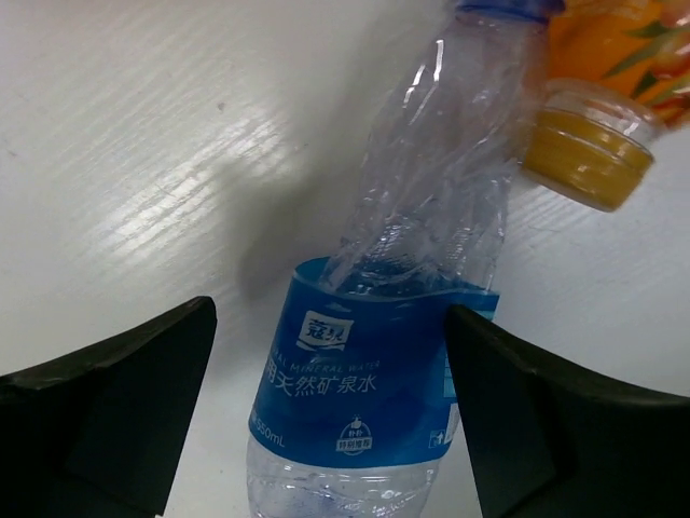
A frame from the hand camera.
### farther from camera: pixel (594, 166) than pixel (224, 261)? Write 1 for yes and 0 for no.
0

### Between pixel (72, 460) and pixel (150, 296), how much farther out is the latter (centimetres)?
Approximately 9.5 cm.

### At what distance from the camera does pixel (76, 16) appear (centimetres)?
Approximately 13.9 cm.

